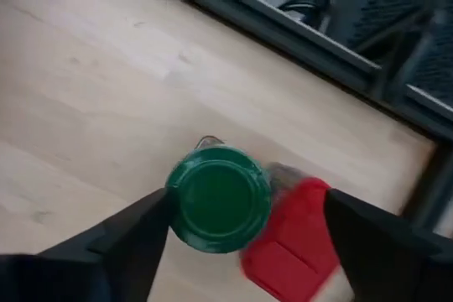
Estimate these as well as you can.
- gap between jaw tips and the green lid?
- Around 1.5 centimeters
